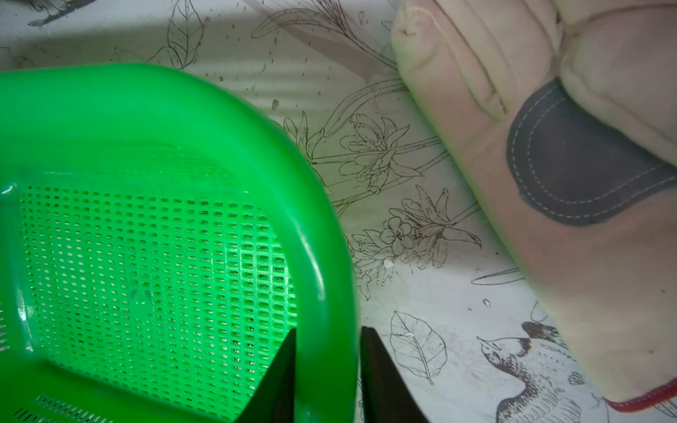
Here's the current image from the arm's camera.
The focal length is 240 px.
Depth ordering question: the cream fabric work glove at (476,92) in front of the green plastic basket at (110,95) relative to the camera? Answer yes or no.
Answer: no
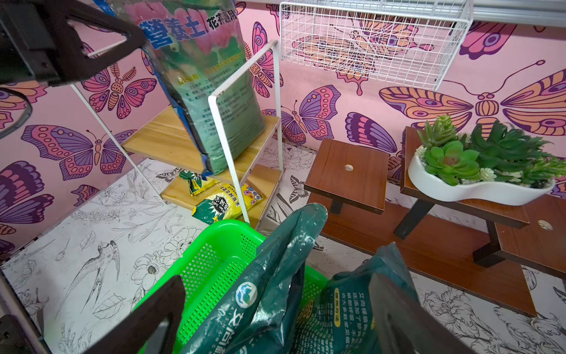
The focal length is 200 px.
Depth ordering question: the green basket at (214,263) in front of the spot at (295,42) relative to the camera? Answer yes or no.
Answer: yes
